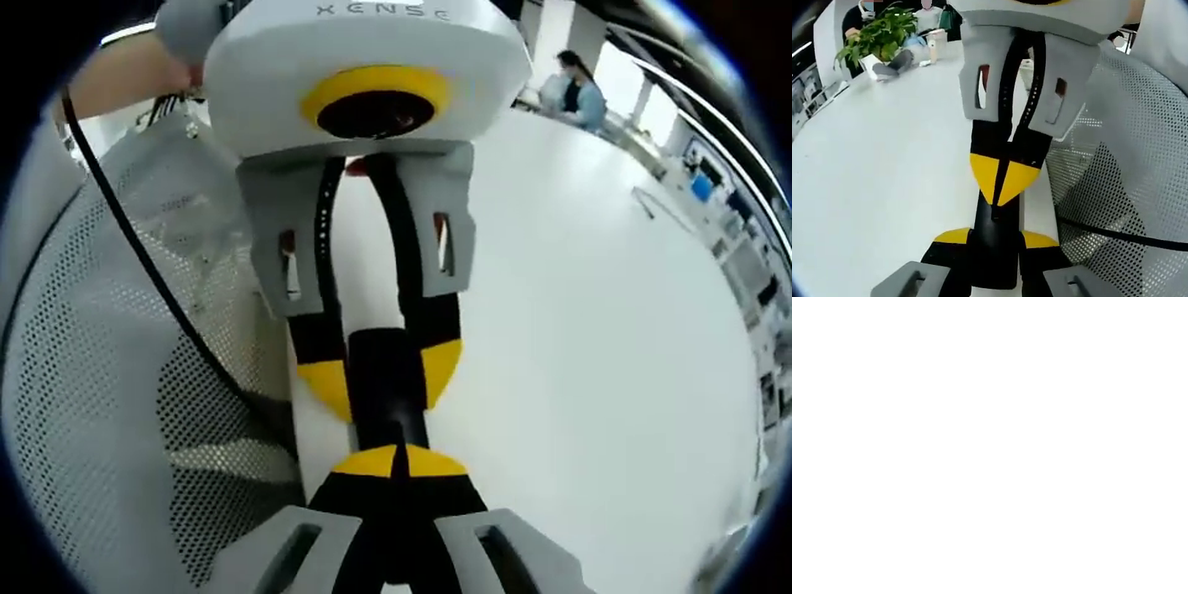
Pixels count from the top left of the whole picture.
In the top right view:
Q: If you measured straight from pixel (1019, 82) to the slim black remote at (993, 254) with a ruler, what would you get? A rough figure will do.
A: Between pixel (1019, 82) and the slim black remote at (993, 254), the distance is 36 centimetres.
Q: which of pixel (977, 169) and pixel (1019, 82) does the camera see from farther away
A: Of pixel (977, 169) and pixel (1019, 82), the one farther from the camera is pixel (1019, 82).
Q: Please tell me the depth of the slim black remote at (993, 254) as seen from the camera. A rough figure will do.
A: The slim black remote at (993, 254) has a depth from the camera of 9 centimetres.
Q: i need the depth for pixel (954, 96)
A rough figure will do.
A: Pixel (954, 96) lies at roughly 30 centimetres from the camera.
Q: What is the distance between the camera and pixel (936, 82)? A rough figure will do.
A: The photo places pixel (936, 82) at a depth of 36 centimetres.
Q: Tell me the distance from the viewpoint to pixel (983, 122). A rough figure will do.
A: In camera coordinates, pixel (983, 122) has a depth of 9 centimetres.
